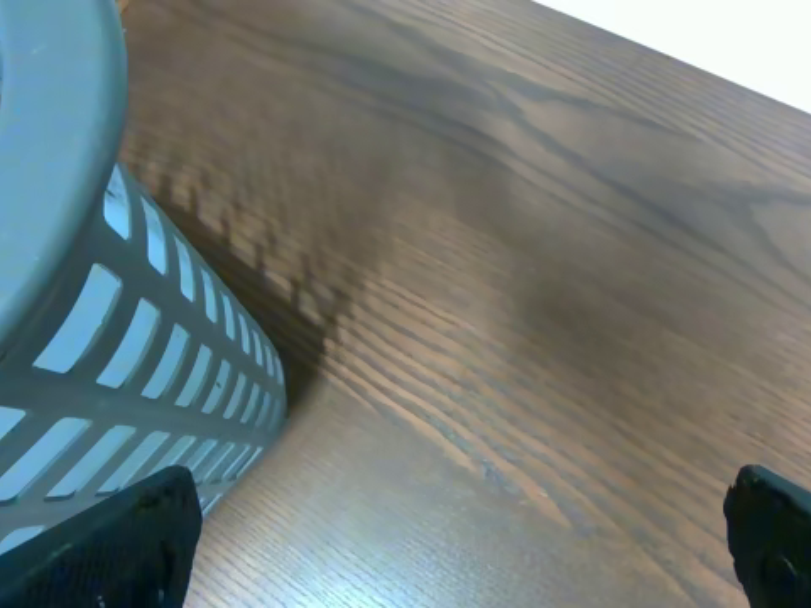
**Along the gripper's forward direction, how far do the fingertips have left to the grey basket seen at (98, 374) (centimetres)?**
5.1 cm.

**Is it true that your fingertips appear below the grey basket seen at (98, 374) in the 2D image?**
Yes.

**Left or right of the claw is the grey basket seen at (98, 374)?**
Left.

